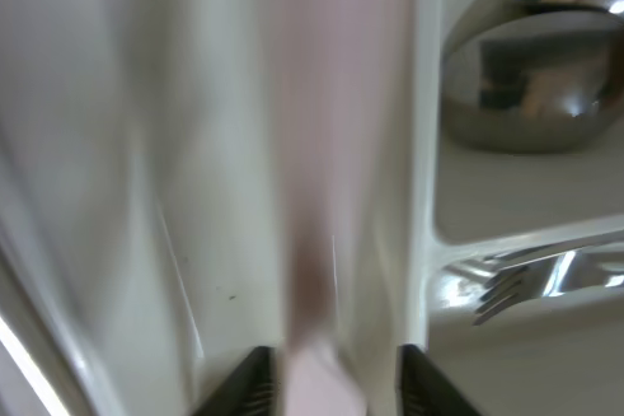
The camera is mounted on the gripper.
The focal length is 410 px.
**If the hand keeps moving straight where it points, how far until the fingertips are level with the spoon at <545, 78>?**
6.7 cm

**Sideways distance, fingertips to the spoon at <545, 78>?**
6.6 cm right

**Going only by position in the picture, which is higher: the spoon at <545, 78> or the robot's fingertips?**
the spoon at <545, 78>

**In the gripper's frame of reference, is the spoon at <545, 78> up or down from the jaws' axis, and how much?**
5.6 cm up

